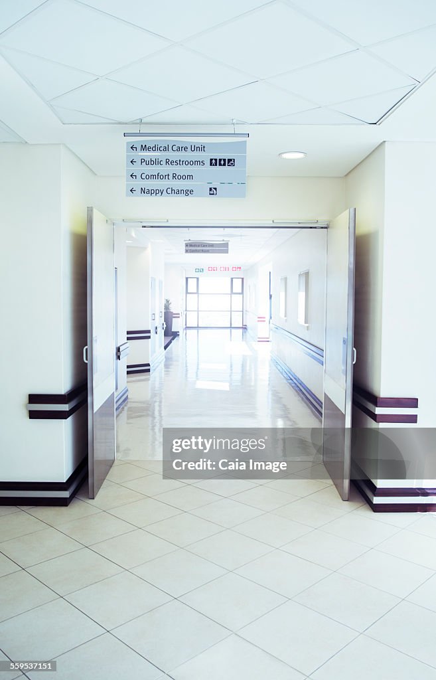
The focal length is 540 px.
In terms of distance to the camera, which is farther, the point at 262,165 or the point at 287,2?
the point at 262,165

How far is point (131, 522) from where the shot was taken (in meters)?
4.12

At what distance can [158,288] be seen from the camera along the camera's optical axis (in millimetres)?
13914

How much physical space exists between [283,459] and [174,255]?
507 inches

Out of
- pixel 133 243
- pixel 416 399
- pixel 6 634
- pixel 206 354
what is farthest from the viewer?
pixel 206 354

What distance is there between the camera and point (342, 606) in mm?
3008

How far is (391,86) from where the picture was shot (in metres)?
3.19

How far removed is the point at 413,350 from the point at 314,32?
2612 mm

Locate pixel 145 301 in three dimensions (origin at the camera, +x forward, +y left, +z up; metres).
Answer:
(11.63, 1.55, 0.83)

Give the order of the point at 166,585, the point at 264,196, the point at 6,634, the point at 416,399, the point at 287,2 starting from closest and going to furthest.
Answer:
1. the point at 287,2
2. the point at 6,634
3. the point at 166,585
4. the point at 416,399
5. the point at 264,196

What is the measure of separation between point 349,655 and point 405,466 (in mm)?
2101

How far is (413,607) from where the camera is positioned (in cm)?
300

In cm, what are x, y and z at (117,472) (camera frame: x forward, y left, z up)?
(533, 98, -130)

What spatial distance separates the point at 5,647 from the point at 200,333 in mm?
22275

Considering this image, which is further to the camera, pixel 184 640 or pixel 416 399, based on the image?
pixel 416 399

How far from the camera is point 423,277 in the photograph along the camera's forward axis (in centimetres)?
435

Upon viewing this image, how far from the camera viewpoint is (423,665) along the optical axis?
8.27ft

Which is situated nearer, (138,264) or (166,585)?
(166,585)

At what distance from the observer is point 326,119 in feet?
12.6

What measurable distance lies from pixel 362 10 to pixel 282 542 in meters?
3.20

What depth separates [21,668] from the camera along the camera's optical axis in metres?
2.49

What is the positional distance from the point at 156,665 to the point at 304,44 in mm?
3059

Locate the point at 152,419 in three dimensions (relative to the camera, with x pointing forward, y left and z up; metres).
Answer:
(7.52, 0.91, -1.10)
